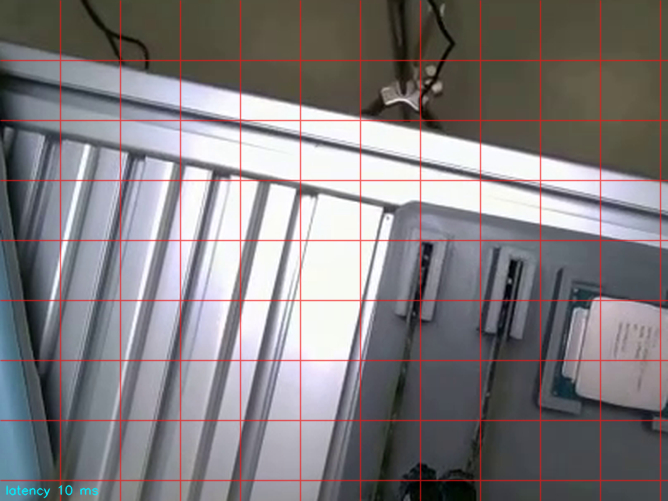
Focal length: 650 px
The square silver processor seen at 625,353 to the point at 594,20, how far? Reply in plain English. Roughly 104cm in a straight line.
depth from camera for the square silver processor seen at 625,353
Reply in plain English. It's roughly 25cm from the lens.
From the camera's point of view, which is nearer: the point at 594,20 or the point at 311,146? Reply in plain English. The point at 311,146 is nearer the lens.
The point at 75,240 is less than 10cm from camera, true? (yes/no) no
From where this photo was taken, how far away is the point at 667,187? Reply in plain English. The point at 667,187 sits about 27cm away.
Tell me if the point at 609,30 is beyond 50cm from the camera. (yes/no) yes
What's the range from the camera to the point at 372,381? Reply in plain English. I'd say 27cm.
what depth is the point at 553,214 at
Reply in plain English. The depth is 28cm.
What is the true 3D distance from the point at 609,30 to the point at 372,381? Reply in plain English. The distance is about 106cm.
